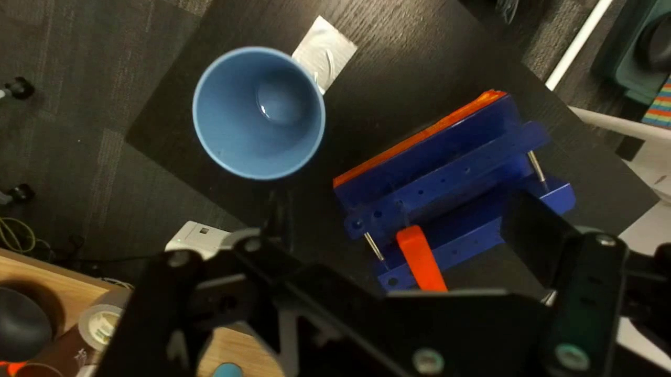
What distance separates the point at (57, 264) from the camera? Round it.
About 68 inches.

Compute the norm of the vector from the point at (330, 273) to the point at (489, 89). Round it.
Approximately 15 inches.

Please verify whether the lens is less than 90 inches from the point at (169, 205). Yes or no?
yes

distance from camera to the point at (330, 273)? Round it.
It's 4 inches away.

